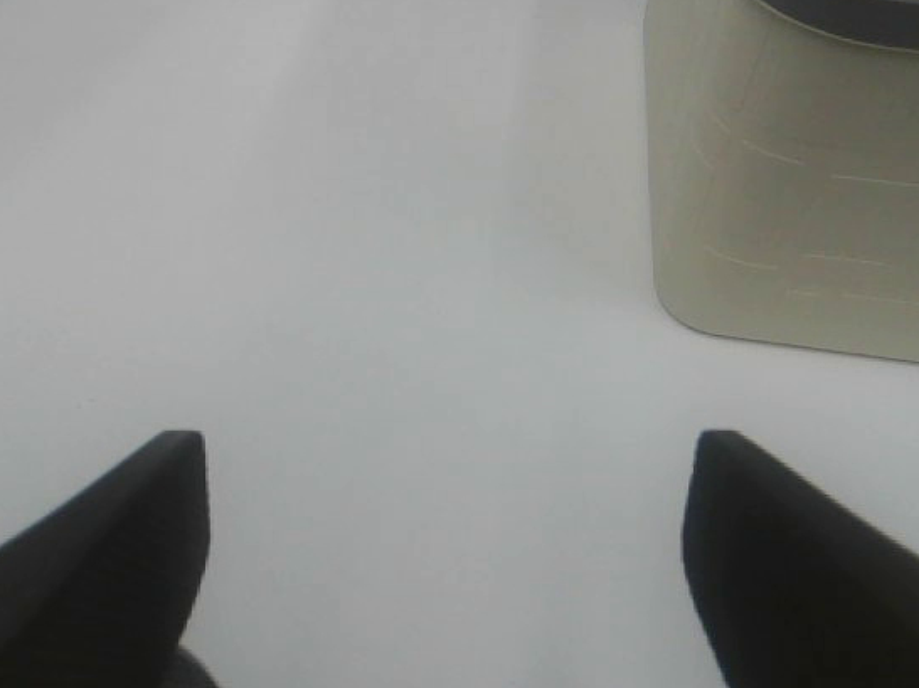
Sideways, where's the beige bin at pixel 818,150 compared to the fingertips?

15.1 centimeters to the right.

Given the gripper's current pointing direction, how far ahead of the fingertips is the beige bin at pixel 818,150?

Roughly 22.7 centimeters.

